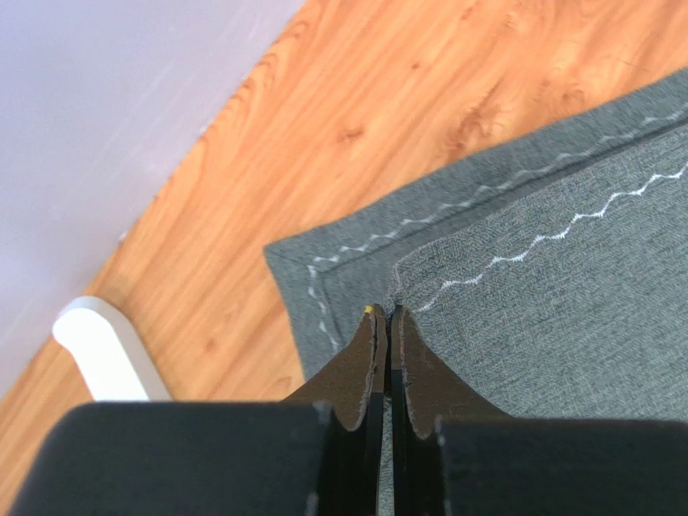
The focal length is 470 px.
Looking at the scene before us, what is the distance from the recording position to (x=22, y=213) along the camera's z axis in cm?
25.8

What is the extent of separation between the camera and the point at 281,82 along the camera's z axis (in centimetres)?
30.4

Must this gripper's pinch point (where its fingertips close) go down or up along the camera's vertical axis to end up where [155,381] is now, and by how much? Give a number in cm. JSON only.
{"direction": "down", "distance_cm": 5.1}

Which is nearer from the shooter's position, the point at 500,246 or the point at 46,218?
the point at 500,246

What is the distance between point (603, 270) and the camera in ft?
0.72

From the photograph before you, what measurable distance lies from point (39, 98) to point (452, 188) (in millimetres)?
205

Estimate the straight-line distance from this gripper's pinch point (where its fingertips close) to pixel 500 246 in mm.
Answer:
113

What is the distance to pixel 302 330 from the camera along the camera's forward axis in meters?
0.26

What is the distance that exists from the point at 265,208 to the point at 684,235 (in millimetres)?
227

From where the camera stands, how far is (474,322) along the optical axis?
236mm

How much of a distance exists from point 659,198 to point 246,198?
230 millimetres

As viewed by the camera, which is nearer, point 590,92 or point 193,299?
point 590,92

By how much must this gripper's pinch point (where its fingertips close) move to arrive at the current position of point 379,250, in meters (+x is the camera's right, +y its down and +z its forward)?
(0.005, -0.024, 0.110)

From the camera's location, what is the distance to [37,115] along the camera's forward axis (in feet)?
0.77

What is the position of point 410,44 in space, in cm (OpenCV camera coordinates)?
(4.1, -13.0, 28.0)

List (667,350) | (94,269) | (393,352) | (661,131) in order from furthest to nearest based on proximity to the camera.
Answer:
(94,269) → (661,131) → (667,350) → (393,352)

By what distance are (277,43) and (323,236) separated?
139 millimetres

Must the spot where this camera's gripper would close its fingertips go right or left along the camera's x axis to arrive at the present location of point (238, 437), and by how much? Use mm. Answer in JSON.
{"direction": "left", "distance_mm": 22}

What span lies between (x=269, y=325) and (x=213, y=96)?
0.15 m

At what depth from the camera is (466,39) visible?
0.27m

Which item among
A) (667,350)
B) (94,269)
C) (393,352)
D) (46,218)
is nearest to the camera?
(393,352)

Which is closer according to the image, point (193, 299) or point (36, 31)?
point (36, 31)

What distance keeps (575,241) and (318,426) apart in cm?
23.0

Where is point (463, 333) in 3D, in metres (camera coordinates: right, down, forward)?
(0.062, 0.039, 0.236)

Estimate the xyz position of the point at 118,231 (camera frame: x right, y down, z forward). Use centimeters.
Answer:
(-14.2, -1.6, 31.0)

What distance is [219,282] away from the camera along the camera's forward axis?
0.29m

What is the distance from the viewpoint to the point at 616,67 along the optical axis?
238 millimetres
